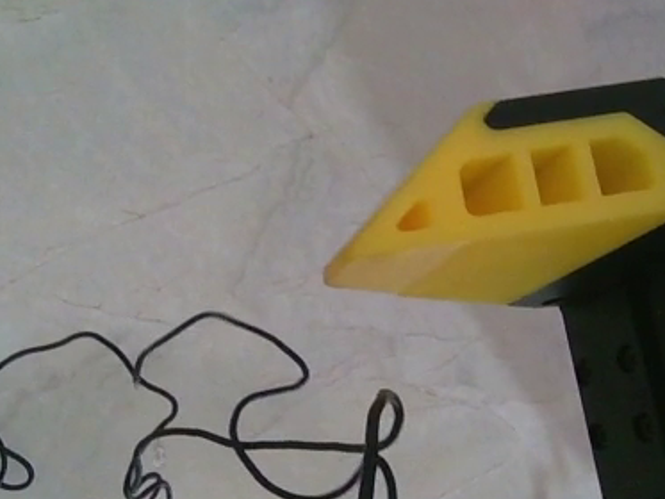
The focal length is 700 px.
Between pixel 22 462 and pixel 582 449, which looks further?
pixel 582 449

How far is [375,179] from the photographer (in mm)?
352

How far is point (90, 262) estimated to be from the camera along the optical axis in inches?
10.19

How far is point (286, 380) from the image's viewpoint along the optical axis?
0.980ft

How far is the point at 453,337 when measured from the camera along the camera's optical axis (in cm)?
36.4

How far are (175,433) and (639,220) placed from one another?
198 mm

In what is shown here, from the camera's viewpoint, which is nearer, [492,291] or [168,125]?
[492,291]

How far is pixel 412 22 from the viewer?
0.391 metres

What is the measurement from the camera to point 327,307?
0.319m

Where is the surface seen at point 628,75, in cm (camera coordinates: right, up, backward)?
(22.4, 13.1, -53.1)

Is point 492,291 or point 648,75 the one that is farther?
point 648,75

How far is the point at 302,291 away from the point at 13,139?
0.129 metres

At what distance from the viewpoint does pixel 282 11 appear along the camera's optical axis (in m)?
0.337

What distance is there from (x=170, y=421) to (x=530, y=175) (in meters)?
0.190

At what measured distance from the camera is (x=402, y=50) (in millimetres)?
382

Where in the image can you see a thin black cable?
(211, 414)

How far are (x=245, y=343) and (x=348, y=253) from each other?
0.181 metres

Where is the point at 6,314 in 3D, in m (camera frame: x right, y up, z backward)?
(-0.110, -0.022, -0.238)
